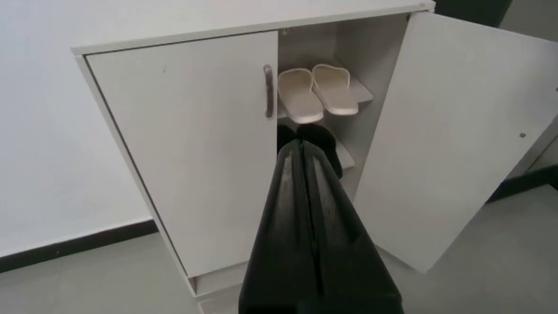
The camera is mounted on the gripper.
Query: The surface at (48, 181) is it farther from camera than the surface at (481, 81)? Answer yes or no.
Result: Yes
Query: Does the surface at (46, 179) fall at a range of less than 500 mm from the camera? Answer yes or no.
Result: No
Query: what is distance of the surface at (184, 111) to the camera
Report lengths in mm.
Result: Looks like 415 mm.
Query: Of the two, the surface at (170, 305) and the surface at (2, 100), which one is farther back?
Result: The surface at (170, 305) is farther.
Query: depth of the surface at (532, 278)
Report lengths in mm.
Result: The surface at (532, 278) sits about 930 mm away.
